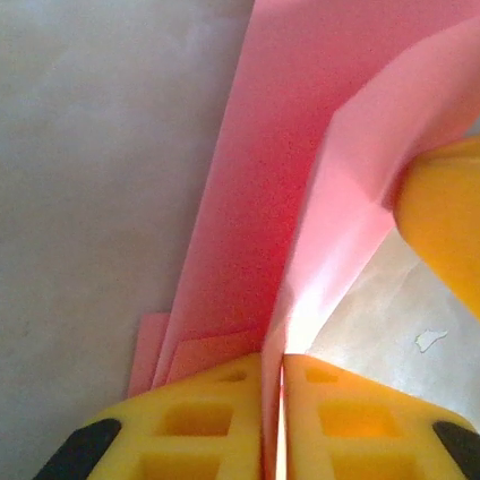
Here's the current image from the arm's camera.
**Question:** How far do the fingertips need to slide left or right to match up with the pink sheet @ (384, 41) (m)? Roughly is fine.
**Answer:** 0.02 m to the right

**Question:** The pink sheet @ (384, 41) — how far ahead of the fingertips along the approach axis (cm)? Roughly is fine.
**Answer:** 3 cm

